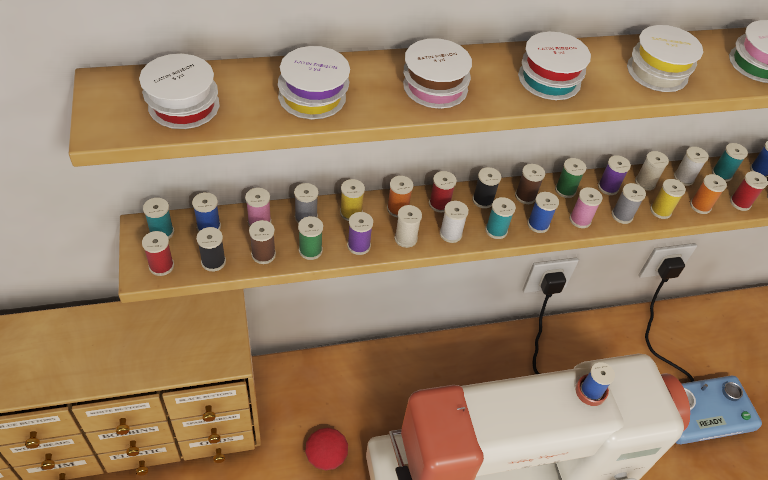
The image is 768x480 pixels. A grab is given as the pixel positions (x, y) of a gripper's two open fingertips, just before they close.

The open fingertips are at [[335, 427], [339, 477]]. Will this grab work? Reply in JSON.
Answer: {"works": true}

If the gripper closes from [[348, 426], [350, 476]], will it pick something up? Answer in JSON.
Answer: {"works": false, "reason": "slips"}

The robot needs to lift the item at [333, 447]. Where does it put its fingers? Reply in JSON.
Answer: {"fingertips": [[299, 452], [353, 454]]}

